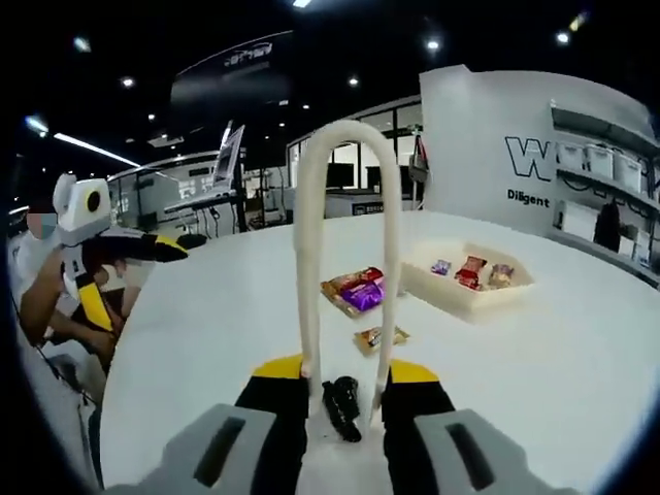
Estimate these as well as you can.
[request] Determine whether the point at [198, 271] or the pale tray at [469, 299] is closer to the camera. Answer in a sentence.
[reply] Comparing the point at [198, 271] and the pale tray at [469, 299], the smaller distance from the camera belongs to the pale tray at [469, 299].
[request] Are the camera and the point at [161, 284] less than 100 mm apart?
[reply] no
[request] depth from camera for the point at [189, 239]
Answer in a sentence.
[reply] The camera sees the point at [189, 239] at a depth of 469 mm.
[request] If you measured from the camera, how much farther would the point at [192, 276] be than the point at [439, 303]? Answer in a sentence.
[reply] Measured from the camera, the point at [192, 276] sits behind the point at [439, 303] by 75 mm.
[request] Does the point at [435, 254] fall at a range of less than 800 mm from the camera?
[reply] yes
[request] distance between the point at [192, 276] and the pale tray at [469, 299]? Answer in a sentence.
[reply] The segment joining the point at [192, 276] and the pale tray at [469, 299] has a length of 405 mm.
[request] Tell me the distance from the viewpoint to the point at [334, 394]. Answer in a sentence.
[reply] The scene depth at the point at [334, 394] is 121 mm.
